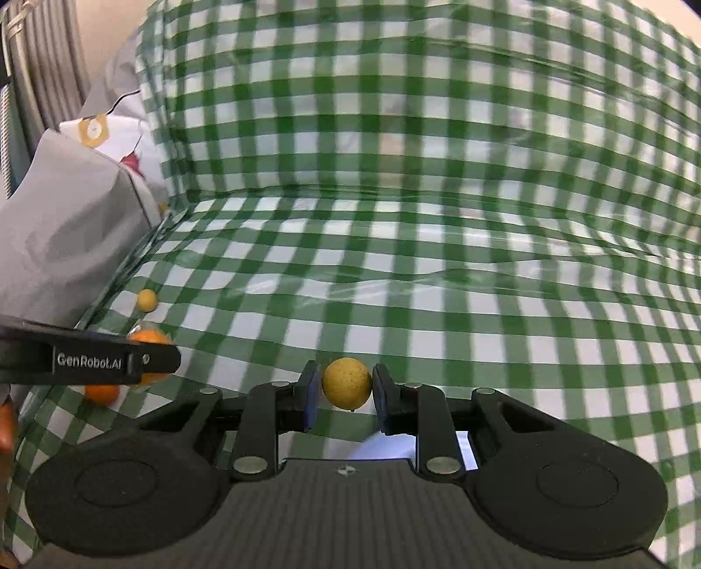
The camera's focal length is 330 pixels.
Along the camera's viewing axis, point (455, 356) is 11.7 in out.
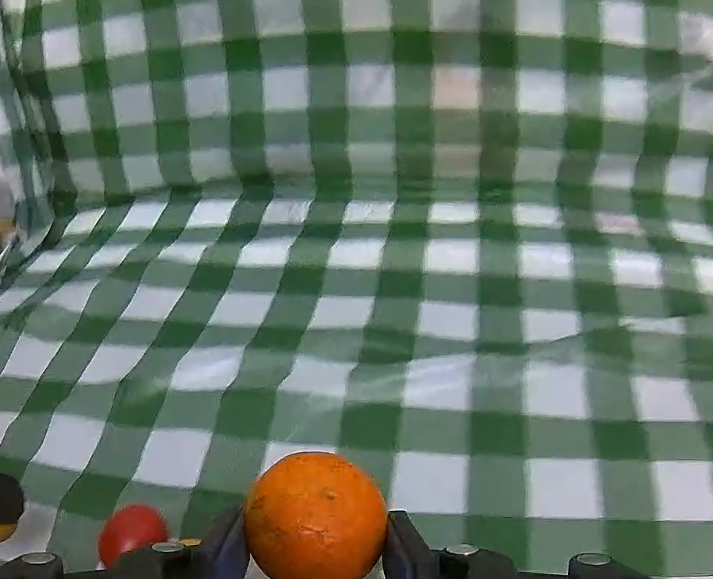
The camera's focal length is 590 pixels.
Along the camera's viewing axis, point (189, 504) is 9.8 in out.
